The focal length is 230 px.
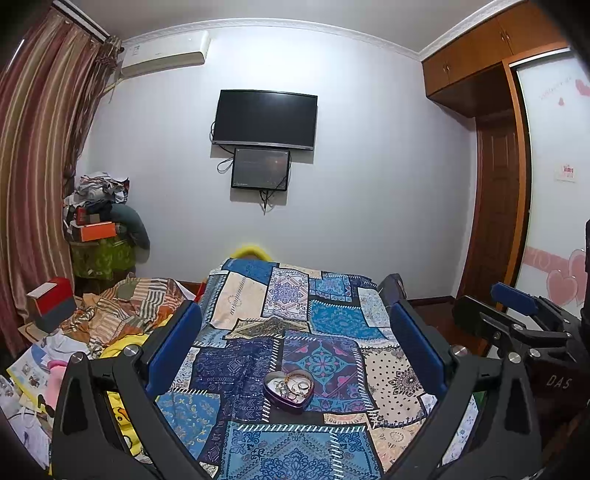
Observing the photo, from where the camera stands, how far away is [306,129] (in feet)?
4.859

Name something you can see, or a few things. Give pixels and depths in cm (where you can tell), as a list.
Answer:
- heart-shaped tin (288, 390): 35.4 cm
- patchwork bedspread (295, 321)

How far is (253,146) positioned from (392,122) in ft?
3.784

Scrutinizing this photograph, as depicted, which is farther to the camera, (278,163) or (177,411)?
(278,163)

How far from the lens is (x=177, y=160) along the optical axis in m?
1.481

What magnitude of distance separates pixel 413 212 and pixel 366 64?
4.498ft

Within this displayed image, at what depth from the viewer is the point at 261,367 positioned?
432 mm

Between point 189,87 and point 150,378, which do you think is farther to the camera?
point 189,87

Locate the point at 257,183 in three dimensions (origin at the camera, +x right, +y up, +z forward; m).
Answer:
(-0.266, 0.375, 1.512)

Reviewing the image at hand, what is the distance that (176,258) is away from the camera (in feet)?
5.312

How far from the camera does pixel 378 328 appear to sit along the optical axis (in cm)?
74.6

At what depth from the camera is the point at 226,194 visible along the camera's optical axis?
157.7cm

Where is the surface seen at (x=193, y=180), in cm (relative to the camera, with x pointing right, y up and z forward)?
(-76.5, 43.1, 152.6)

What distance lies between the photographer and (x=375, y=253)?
1790 millimetres

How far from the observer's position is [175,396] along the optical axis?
0.355m

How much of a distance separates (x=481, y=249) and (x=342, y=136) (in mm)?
1664

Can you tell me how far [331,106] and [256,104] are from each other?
56.9 centimetres

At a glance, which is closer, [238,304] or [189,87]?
[238,304]
